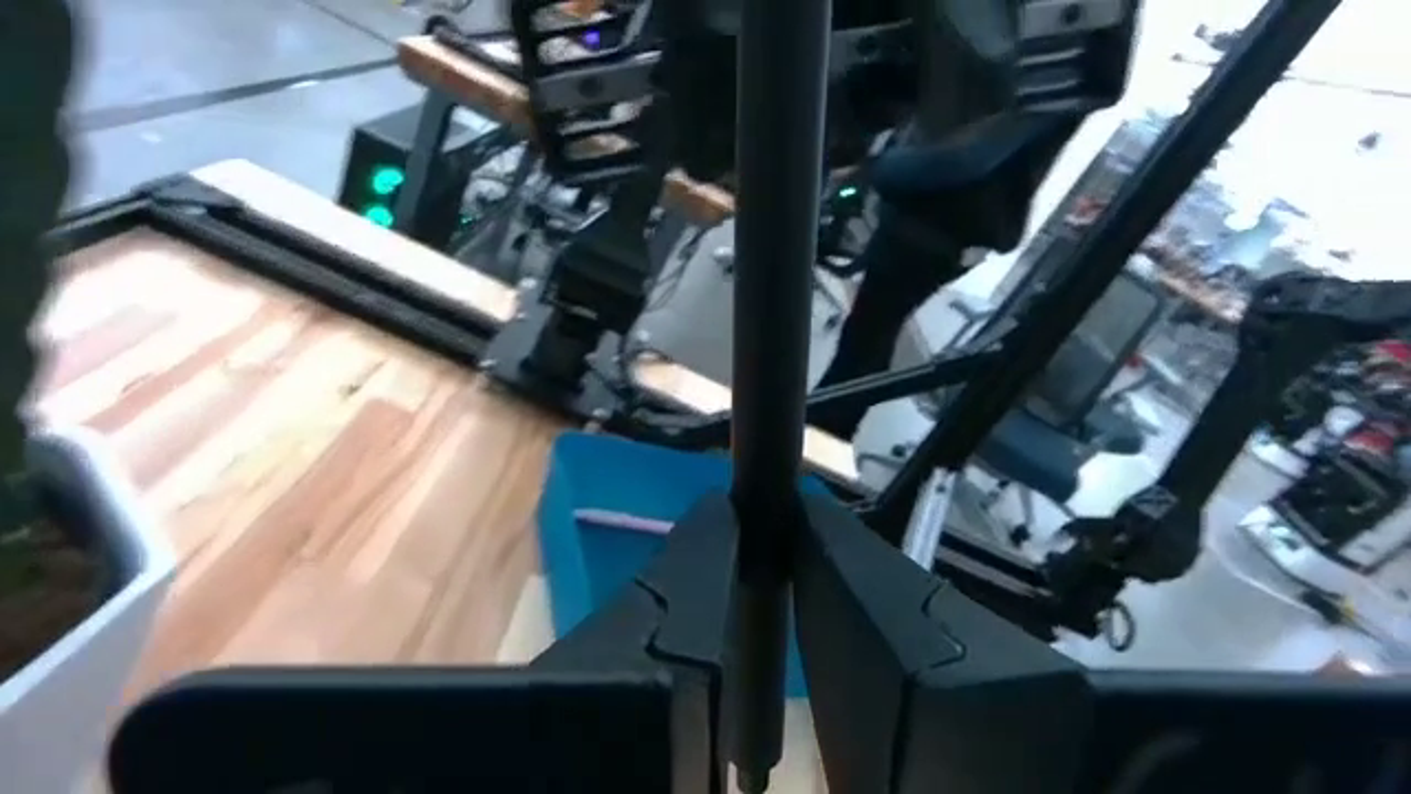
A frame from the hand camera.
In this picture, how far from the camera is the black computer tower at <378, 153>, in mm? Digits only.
1879
